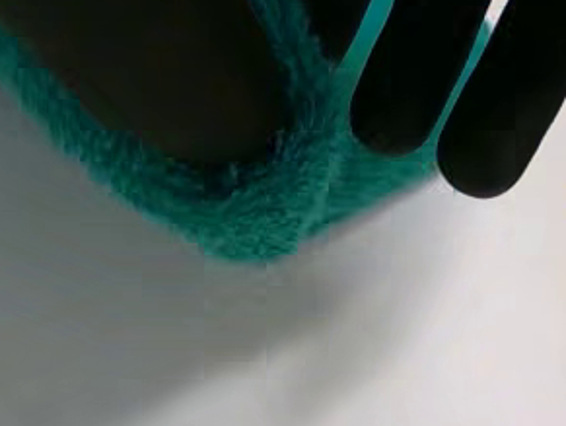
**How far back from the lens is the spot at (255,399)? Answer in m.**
The camera is 0.18 m from the spot at (255,399).

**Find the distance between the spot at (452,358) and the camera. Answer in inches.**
It's 9 in away.

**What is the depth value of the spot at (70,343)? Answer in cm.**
16 cm or so.

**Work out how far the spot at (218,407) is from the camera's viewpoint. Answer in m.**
The spot at (218,407) sits about 0.18 m away.

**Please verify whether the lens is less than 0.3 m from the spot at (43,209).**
Yes

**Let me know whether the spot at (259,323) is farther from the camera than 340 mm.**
No

